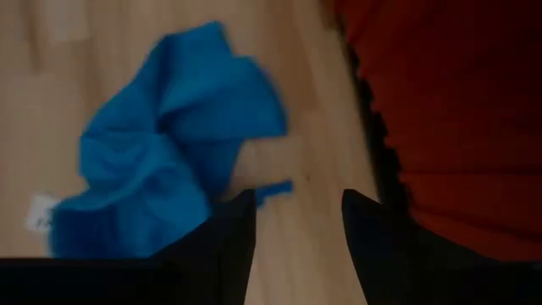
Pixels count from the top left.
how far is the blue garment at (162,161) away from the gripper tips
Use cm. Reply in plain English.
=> The gap from the gripper tips to the blue garment at (162,161) is around 12.6 centimeters.
